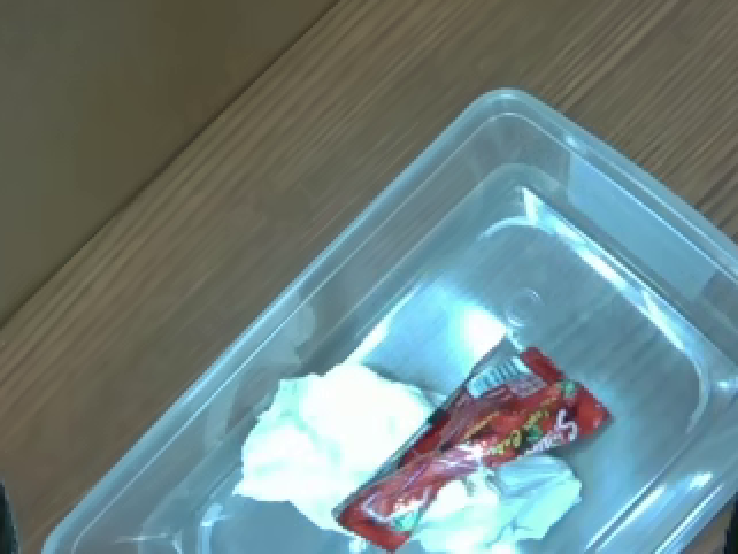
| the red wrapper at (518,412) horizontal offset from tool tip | 7.2 cm to the right |
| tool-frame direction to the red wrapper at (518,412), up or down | down |
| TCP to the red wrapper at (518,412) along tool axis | 22.3 cm |
